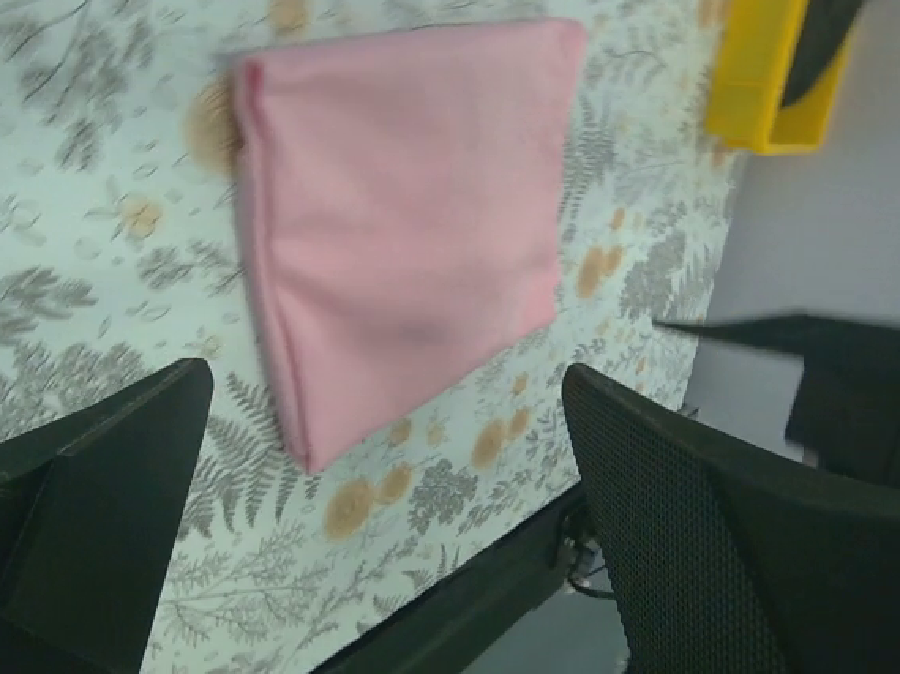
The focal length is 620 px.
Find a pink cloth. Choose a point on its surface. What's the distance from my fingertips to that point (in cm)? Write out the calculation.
Where the fingertips would meet: at (381, 375), depth ≈ 14.9 cm
Pink cloth: at (401, 188), depth ≈ 30.5 cm
Ahead = object depth − fingertip depth = 30.5 − 14.9 = 15.6 cm
Right of the fingertips ≈ 0.9 cm
Down from the fingertips ≈ -7.3 cm
Straight-line distance = √(ahead² + right² + down²) = √(15.6² + 0.9² + (-7.3)²) = 17.2 cm
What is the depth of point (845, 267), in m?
0.74
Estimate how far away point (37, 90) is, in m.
0.20
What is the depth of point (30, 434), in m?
0.10
